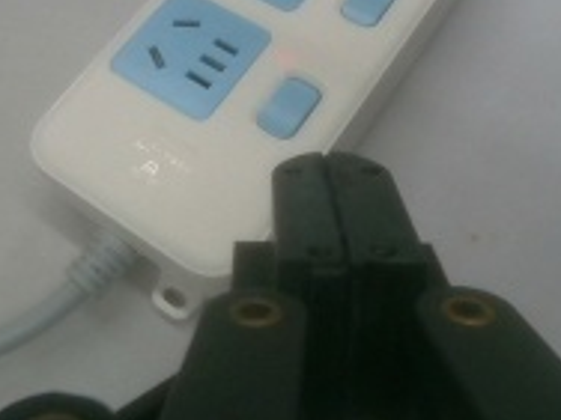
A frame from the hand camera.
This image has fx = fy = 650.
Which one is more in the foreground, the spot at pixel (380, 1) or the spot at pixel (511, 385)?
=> spot at pixel (511, 385)
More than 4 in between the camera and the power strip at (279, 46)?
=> Yep.
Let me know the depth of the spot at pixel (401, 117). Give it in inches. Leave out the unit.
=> 7.9
